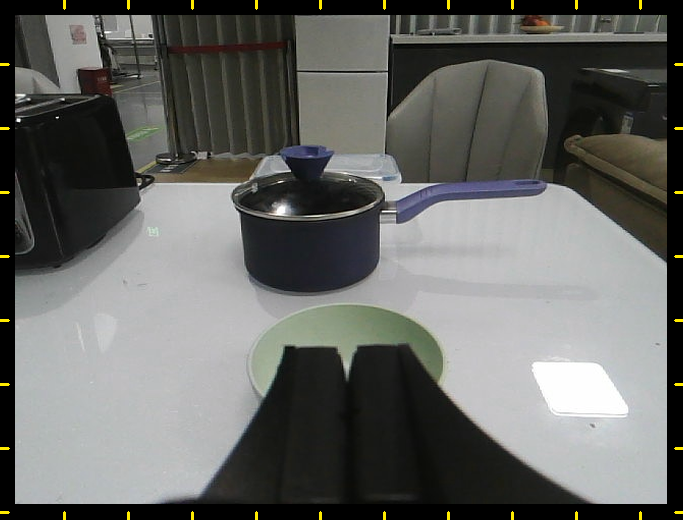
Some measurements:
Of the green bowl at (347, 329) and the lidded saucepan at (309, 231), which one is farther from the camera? lidded saucepan
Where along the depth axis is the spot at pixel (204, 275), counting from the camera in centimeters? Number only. 58.4
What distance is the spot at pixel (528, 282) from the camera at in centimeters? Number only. 56.6
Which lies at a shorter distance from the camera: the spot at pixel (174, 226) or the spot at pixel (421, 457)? spot at pixel (421, 457)
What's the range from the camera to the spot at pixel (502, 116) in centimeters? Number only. 147.8
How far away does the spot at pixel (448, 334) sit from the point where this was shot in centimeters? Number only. 47.1
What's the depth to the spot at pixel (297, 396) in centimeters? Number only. 9.5
